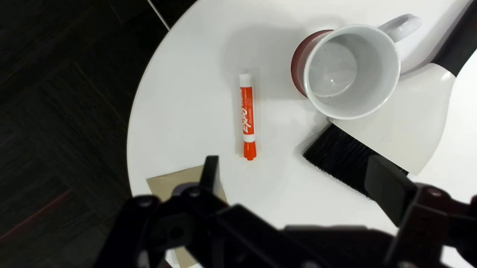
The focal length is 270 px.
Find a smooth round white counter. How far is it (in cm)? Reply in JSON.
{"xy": [182, 111], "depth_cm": 37.2}
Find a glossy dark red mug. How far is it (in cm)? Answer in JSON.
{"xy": [346, 70], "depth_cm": 35.8}
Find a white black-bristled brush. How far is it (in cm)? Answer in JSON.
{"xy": [406, 115], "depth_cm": 36.0}
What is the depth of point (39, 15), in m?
0.993
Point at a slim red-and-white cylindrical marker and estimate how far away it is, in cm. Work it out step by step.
Pixel: (247, 116)
Endpoints: (245, 73), (250, 160)
Size in the image = sqrt((250 - 245)^2 + (160 - 73)^2) = 87 px
Real size: about 12.0 cm
Depth = focal length * real size / size in the image = 270 * 12.0 / 87 = 37.2 cm
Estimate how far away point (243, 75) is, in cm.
35.7
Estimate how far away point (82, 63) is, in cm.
104.6
